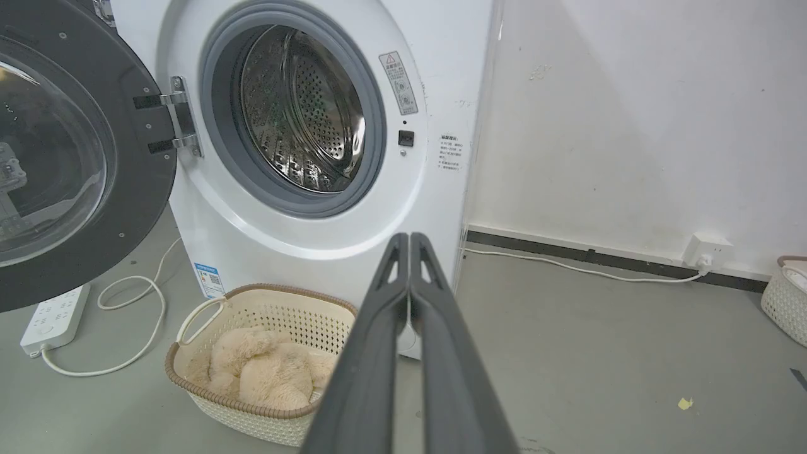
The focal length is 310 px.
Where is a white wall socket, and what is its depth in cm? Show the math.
Location: (710, 244)
Opposite edges: (687, 247), (732, 256)
Apparent size = sqrt((732 - 687)^2 + (256 - 247)^2) = 46 px
Actual size: about 12.1 cm
Distance from the camera = focal length * actual size / apparent size = 310 * 12.1 / 46 = 81.5 cm
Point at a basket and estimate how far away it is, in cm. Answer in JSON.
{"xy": [301, 313], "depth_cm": 65.4}
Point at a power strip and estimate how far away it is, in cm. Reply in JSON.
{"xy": [68, 308], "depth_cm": 73.9}
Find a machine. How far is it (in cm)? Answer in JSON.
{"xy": [284, 106], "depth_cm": 75.7}
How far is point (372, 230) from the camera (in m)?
0.540
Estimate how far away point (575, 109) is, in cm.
81.9
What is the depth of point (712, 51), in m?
0.676
